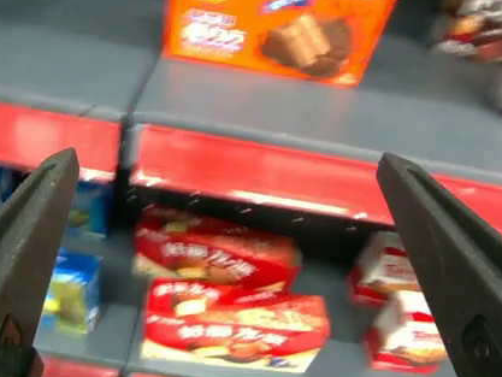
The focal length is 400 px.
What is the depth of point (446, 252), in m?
0.090
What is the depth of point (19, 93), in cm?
28.1
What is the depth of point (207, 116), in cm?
29.3
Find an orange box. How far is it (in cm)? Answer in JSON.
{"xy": [283, 18], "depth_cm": 33.5}
